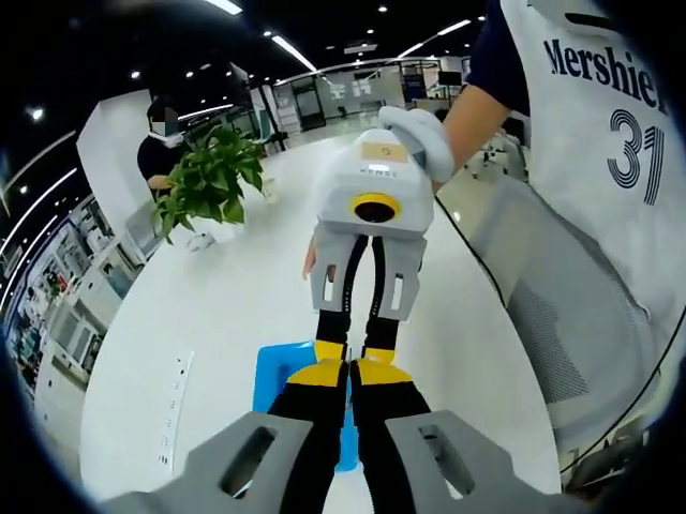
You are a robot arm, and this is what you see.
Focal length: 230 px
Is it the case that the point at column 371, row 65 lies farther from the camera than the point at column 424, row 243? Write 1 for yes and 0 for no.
1
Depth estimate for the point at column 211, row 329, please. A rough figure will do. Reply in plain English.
From the viewpoint of this photo, the point at column 211, row 329 is 0.40 meters away.
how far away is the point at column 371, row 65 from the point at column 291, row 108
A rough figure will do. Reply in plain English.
A straight line from the point at column 291, row 108 to the point at column 371, row 65 would be 2.55 meters long.
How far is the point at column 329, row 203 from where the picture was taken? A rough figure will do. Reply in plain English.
The picture puts the point at column 329, row 203 at a depth of 0.13 meters.
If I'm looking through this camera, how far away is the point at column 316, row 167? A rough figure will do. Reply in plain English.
The camera sees the point at column 316, row 167 at a depth of 1.03 meters.
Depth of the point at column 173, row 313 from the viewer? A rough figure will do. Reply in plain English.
Relative to the camera, the point at column 173, row 313 sits at a depth of 0.46 meters.
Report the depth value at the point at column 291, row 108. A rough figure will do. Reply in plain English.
The point at column 291, row 108 lies at roughly 5.22 meters from the camera.
